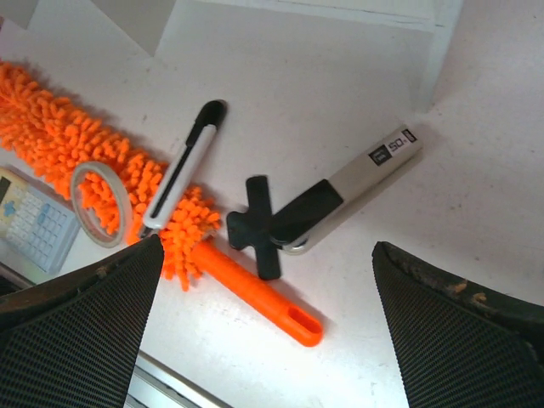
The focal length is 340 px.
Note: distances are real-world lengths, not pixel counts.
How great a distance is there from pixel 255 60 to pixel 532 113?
0.261 meters

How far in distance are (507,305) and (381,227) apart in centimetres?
22.1

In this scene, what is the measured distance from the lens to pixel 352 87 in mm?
325

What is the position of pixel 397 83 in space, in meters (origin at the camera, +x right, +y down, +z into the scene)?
(0.118, -0.115, 0.312)

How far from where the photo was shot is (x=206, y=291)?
338 millimetres

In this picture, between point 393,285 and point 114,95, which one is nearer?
point 393,285

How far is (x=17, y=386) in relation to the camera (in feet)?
0.226

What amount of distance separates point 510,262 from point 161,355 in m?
0.328

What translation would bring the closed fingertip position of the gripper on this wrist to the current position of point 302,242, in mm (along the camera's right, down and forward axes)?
(30, 15, 158)

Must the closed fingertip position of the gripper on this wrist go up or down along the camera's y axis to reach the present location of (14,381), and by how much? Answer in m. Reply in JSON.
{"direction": "down", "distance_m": 0.018}

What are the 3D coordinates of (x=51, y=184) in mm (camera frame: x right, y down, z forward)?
(-284, -29, 431)

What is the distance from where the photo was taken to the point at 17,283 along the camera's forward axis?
0.417 meters

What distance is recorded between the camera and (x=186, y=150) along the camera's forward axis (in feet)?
1.118

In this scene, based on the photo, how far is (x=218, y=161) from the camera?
35.7 cm

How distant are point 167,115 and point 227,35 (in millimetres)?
113

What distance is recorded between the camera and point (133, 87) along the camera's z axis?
411mm

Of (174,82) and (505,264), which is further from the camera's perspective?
(174,82)

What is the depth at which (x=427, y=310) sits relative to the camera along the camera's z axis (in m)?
0.099

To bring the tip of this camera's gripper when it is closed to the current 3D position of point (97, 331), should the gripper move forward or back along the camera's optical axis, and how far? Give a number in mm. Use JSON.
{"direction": "back", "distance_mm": 54}

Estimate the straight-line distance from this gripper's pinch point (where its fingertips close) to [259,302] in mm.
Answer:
156

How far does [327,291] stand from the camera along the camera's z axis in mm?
302

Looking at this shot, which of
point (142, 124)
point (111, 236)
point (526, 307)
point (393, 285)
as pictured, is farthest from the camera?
point (142, 124)

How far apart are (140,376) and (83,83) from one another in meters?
0.367

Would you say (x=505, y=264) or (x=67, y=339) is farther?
(x=505, y=264)

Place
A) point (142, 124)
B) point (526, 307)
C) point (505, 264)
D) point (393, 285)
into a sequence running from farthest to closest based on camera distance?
1. point (142, 124)
2. point (505, 264)
3. point (393, 285)
4. point (526, 307)

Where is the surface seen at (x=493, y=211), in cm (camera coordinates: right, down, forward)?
(18.1, 0.3, 27.2)

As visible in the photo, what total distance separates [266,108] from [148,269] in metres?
0.255
